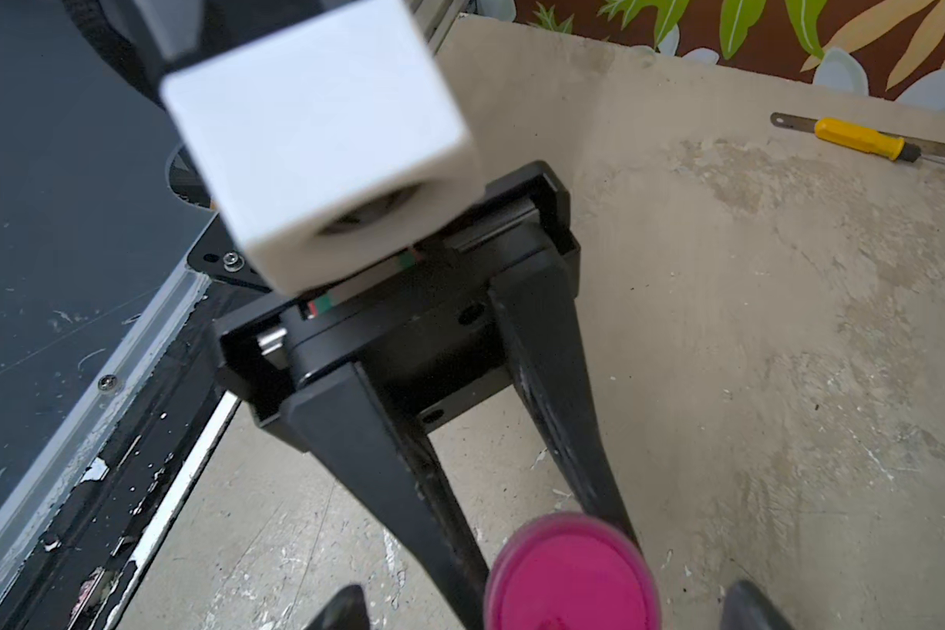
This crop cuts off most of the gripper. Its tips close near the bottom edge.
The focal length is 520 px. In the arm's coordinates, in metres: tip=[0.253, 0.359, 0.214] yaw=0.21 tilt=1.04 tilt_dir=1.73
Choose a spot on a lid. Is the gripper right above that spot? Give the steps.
Lid: at (570, 592)
Going straight down, the gripper lands at: (546, 613)
Offset right in the image ≈ 0.005 m
Offset up in the image ≈ 0.004 m
Image right, in the arm's axes = (cos(yaw), sin(yaw)) = (cos(0.21), sin(0.21)) = (0.978, 0.208)
Image up, in the arm's axes = (-sin(yaw), cos(yaw)) = (-0.208, 0.978)
Move = offset right * image right + offset up * image up = 0.005 * (0.978, 0.208) + 0.004 * (-0.208, 0.978) = (0.004, 0.005) m
New position = tip + move = (0.253, 0.359) + (0.004, 0.005) = (0.257, 0.364) m
Length of the move = sqrt(0.004^2 + 0.005^2) = 0.006 m
Lined up (within 0.02 m)? 0.006 < 0.02, so yes
